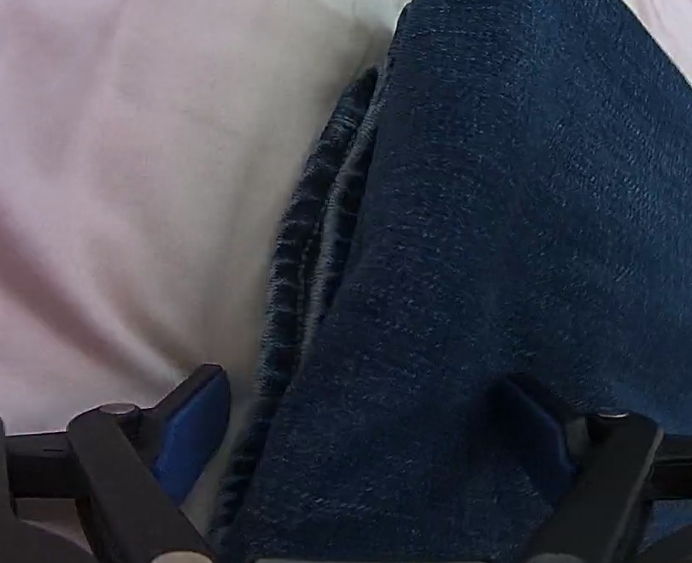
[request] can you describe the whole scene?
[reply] dark blue denim, folded with its layered edges showing on the left, takes up the middle and right of the view. it's lying on a smooth, pale pinkish-beige cloth with some soft wrinkles. two black gripper fingers with blue pads reach in from the bottom corners.
[request] I need to know: is the folded dark blue jeans at pixel (539,191) over 6.3 centimetres from the camera? Write 1 for yes and 0 for no.
[reply] 1
[request] Tell me how far into the scene the surface at (42,192) sits, measured from the camera. Say it as you would aloud.
[reply] eleven centimetres
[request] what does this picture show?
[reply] a gripper with dark blue pads is held open over a folded piece of dark blue denim lying on pale, pinkish-beige fabric.
